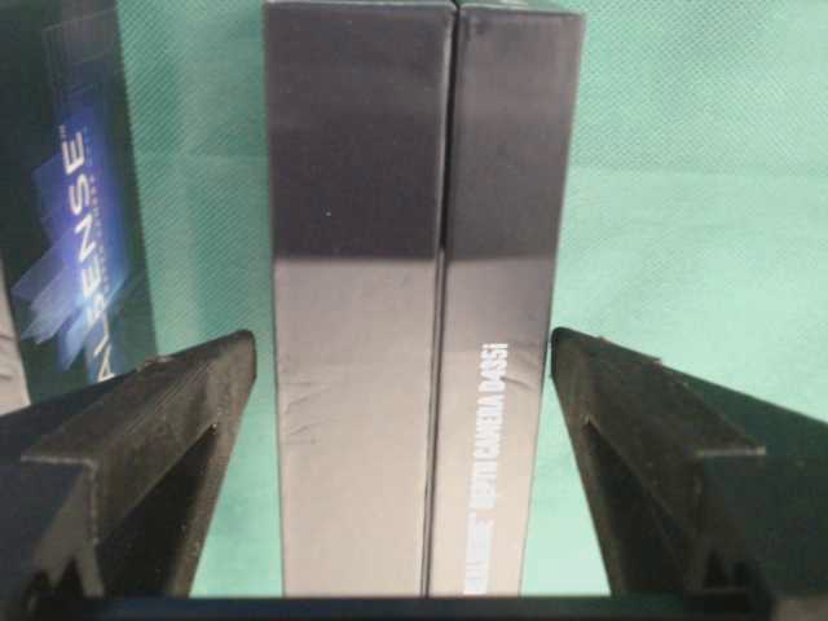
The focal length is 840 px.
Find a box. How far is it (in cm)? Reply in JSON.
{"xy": [519, 48], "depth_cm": 13.4}
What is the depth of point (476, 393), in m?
0.161
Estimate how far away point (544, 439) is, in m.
0.272
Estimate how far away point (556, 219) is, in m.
0.146
